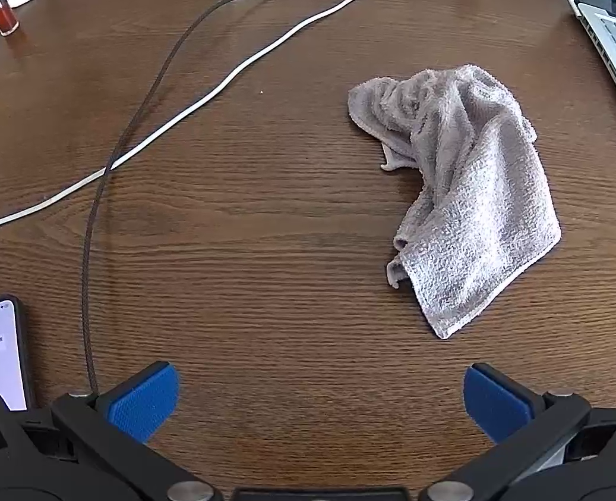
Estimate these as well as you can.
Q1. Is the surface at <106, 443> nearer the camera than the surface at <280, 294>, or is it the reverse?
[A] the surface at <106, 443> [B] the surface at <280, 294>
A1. [A]

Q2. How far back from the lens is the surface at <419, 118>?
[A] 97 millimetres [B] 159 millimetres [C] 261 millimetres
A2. [C]

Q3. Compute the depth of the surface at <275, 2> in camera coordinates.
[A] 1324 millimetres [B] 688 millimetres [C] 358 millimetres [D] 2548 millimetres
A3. [C]

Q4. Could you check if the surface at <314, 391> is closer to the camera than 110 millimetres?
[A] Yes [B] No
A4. [B]

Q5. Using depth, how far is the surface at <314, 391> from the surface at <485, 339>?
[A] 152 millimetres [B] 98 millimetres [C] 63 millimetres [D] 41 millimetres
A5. [B]

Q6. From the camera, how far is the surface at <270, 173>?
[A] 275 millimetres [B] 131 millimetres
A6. [A]

